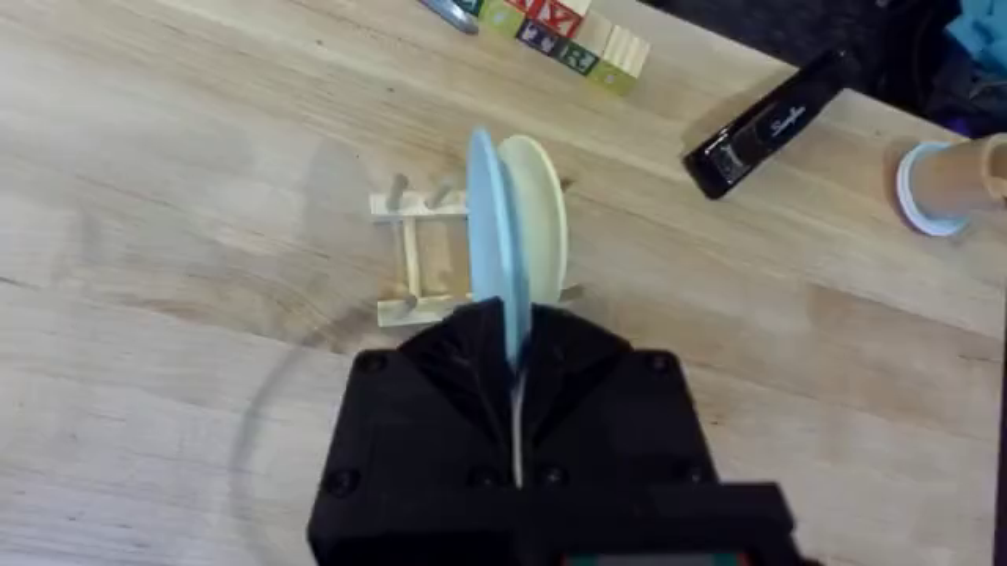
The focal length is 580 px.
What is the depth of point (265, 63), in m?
0.366
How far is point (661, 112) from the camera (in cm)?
44.2
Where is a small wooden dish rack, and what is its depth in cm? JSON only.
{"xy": [413, 269], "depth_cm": 36.5}
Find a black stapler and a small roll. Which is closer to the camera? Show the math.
Black stapler: at (773, 117), depth: about 39.3 cm
Small roll: at (941, 180), depth: about 46.0 cm
Depths: 39.3 < 46.0
Closer to the camera: black stapler
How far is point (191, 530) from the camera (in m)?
0.320
